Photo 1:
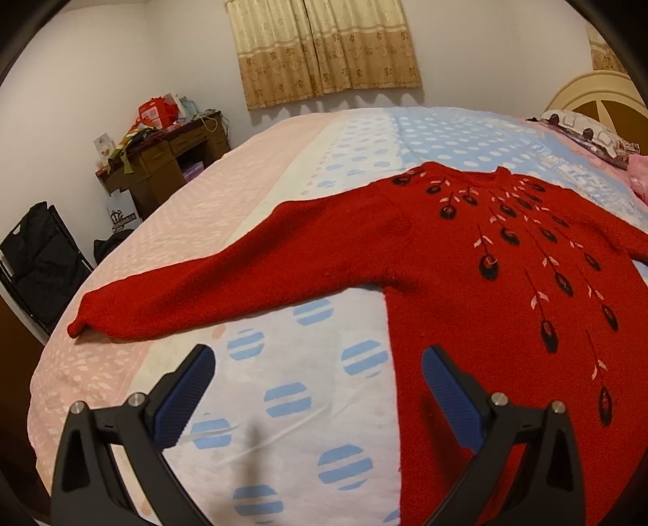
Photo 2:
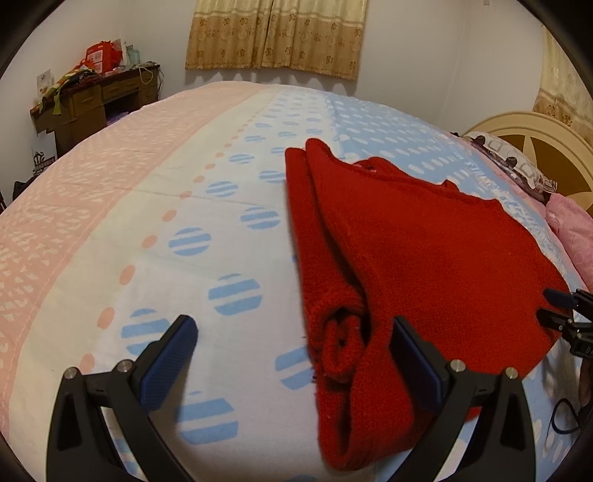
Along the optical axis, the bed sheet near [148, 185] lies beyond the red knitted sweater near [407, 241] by 4.9 centimeters.
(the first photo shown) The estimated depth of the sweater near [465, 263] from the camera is 18.9 centimeters.
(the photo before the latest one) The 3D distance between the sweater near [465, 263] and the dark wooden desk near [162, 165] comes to 185.2 centimeters.
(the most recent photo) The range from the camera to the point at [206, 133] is 29.9 centimeters.
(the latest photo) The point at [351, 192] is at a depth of 16.5 centimeters.
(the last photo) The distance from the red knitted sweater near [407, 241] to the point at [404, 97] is 229.0 centimeters.
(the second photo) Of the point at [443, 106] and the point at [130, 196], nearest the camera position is the point at [130, 196].
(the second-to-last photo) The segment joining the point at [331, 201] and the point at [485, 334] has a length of 24.3 centimeters.
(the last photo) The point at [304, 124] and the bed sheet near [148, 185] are 31.6 centimeters apart.
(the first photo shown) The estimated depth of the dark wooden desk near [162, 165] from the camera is 135.8 centimeters.
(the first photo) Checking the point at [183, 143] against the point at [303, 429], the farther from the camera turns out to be the point at [183, 143].
